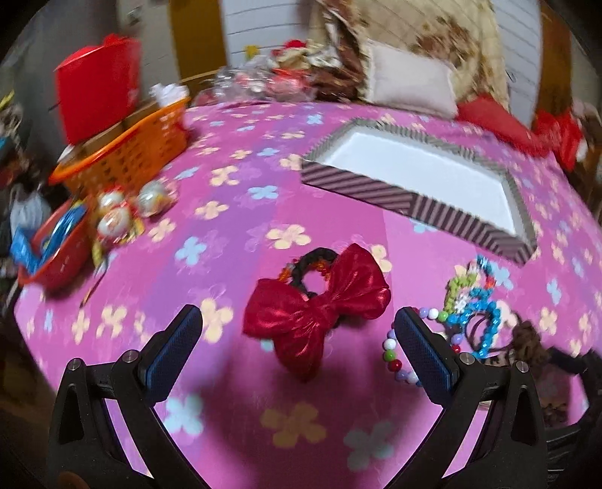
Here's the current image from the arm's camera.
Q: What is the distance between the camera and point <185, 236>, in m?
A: 0.256
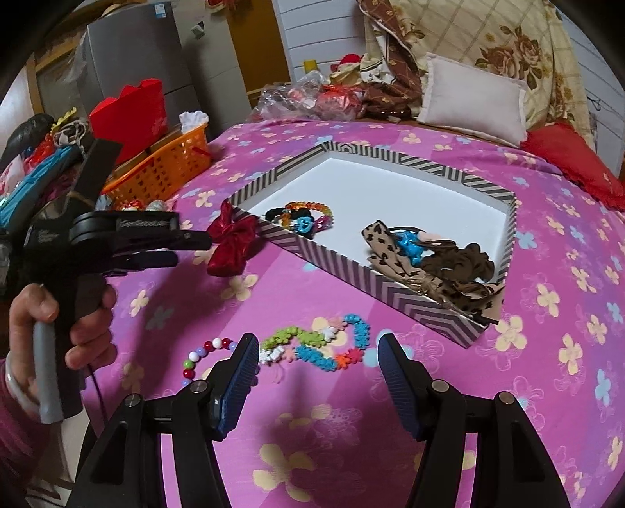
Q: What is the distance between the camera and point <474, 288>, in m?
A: 0.131
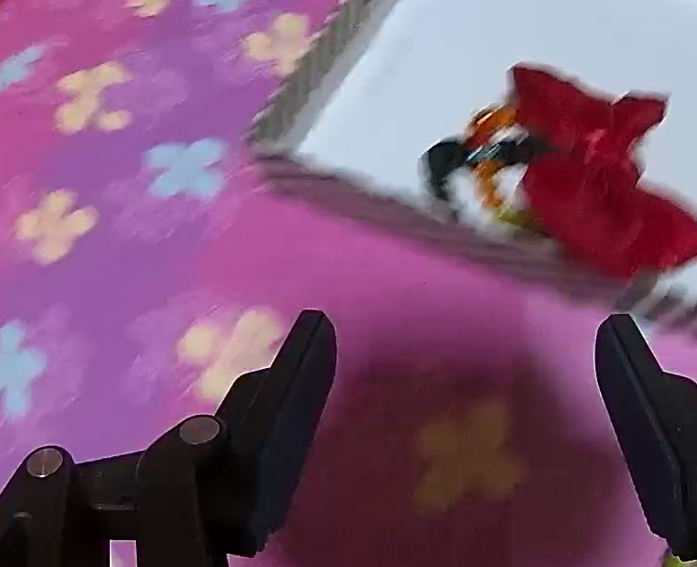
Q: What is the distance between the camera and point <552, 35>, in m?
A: 0.249
